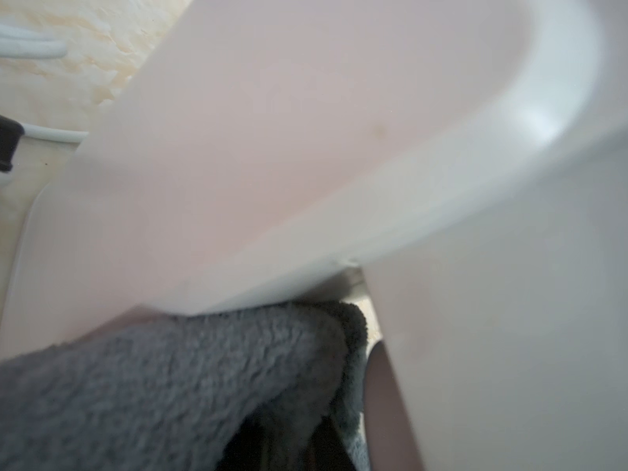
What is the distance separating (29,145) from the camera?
13.0 centimetres

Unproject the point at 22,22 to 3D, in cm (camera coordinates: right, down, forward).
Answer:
(-18.6, -12.8, 14.7)

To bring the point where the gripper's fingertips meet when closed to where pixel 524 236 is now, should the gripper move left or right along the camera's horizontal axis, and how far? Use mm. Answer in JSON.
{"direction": "right", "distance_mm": 43}

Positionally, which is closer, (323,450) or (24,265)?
(323,450)

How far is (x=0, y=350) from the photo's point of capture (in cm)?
9.8

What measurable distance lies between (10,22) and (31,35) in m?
0.010

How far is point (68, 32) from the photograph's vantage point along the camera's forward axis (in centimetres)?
17.1

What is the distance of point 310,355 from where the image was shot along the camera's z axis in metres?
0.068

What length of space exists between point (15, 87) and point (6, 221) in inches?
3.13

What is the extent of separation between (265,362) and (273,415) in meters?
0.013

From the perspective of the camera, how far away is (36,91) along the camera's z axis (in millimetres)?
142

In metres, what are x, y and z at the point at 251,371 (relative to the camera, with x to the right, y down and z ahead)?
(-0.015, 0.030, 0.062)

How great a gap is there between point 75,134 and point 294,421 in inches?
7.92

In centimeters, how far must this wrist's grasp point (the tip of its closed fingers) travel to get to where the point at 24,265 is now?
12.8

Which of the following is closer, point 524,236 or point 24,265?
point 524,236

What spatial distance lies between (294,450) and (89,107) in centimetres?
22.6

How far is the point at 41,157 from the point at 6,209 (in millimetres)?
36

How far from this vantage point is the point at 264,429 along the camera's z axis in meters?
0.065

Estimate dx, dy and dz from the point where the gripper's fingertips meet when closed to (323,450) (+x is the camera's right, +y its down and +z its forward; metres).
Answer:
(0.012, -0.003, -0.035)

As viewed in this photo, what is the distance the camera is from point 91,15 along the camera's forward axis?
0.192 m

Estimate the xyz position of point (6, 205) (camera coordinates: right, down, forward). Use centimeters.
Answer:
(-15.1, -1.4, 11.4)

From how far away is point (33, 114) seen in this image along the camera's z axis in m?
0.137

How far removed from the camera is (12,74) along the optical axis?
13.4 cm
